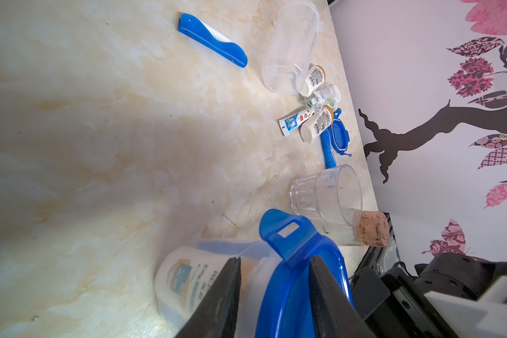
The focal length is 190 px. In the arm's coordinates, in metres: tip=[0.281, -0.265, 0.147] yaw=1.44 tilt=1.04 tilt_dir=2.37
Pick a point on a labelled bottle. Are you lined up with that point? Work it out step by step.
Labelled bottle: pixel (185, 278)
Going straight down, the gripper lands at: (272, 269)
Error right in the image: about -0.008 m
Error up in the image: about -0.016 m
Image right, in the arm's axes = (cos(yaw), sin(yaw)) = (cos(1.44), sin(1.44)) = (0.130, 0.991)
Image up, in the arm's axes = (-sin(yaw), cos(yaw)) = (-0.991, 0.130)
Move = error right * image right + error up * image up = -0.008 * (0.130, 0.991) + (-0.016) * (-0.991, 0.130) = (0.015, -0.010) m
New position = tip + move = (0.281, -0.265) + (0.015, -0.010) = (0.296, -0.275) m
Length of the move = sqrt(0.015^2 + (-0.010)^2) = 0.018 m
Lined up (within 0.02 m)? 0.018 < 0.02, so yes
